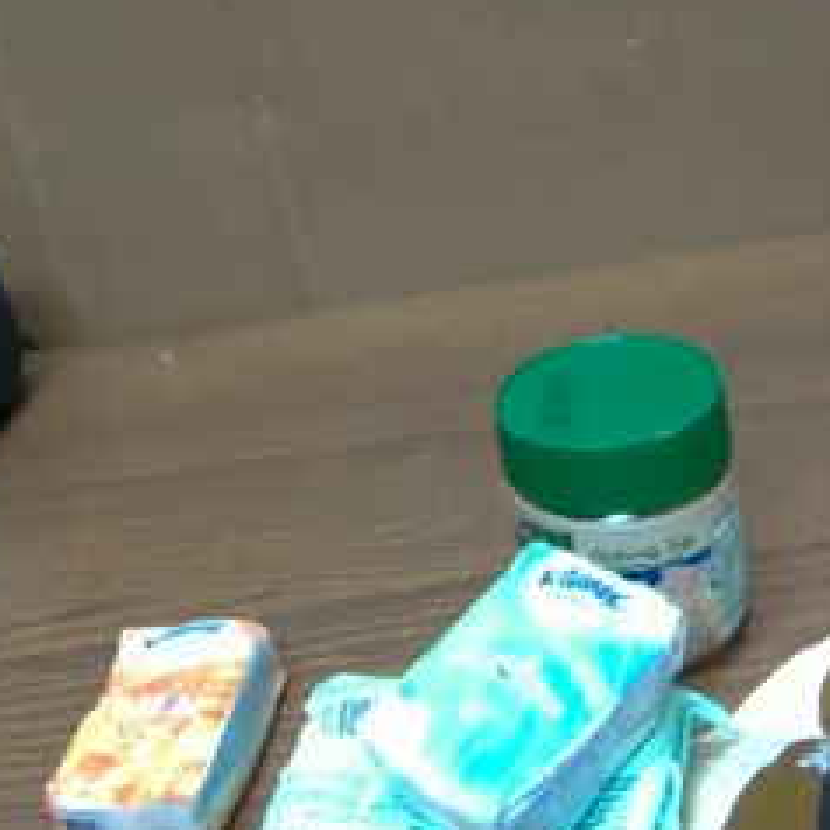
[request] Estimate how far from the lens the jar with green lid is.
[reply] Around 306 mm.
